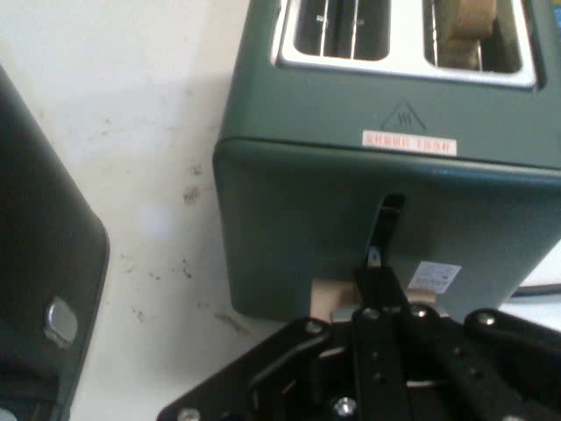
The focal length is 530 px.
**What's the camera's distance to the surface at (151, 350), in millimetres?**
I'd say 290 mm.

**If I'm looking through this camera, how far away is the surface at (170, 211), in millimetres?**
Close to 338 mm.

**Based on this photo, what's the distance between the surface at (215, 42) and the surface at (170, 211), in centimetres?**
Best guess: 16.2 cm.

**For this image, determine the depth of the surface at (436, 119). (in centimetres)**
The surface at (436, 119) sits about 17.8 cm away.

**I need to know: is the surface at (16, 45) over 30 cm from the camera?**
Yes.

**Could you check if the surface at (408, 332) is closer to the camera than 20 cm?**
Yes.

